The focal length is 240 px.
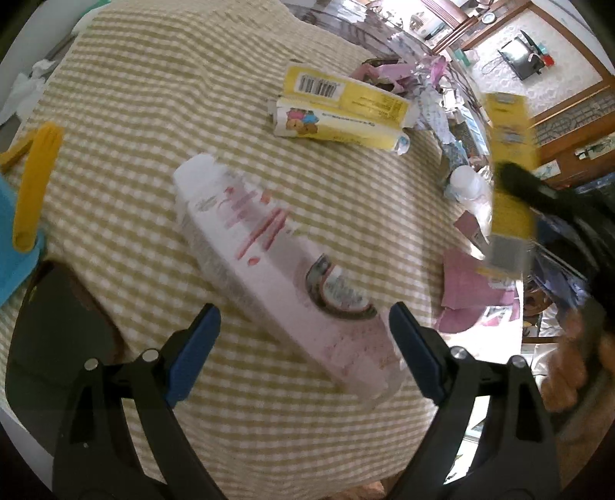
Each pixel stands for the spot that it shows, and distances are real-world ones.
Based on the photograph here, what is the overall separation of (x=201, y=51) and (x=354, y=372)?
26.5 cm

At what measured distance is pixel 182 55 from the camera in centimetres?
13.4

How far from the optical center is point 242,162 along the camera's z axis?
0.501 ft

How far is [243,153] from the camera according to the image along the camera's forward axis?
0.15 meters

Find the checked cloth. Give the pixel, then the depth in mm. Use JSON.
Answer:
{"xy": [135, 115], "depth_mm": 123}

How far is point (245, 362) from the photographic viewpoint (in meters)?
0.13

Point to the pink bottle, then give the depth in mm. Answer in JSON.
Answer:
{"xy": [277, 265], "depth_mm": 104}

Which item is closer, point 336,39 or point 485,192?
point 485,192

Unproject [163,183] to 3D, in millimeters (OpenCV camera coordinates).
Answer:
(-90, -36, 127)

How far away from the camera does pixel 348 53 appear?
0.793 feet

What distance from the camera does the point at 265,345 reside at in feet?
0.44

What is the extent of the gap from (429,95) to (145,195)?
0.28 meters

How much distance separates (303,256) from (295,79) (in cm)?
13.2

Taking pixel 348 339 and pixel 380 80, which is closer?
pixel 348 339

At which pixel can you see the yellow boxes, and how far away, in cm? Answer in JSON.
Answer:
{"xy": [342, 108], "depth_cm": 16.8}

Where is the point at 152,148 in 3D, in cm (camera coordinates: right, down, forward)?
(-10.4, -6.3, 12.7)

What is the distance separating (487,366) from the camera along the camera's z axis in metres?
0.06

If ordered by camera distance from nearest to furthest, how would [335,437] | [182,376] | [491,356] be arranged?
[182,376] < [335,437] < [491,356]

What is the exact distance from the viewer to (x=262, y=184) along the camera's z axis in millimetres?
155

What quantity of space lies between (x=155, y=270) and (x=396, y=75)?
282mm
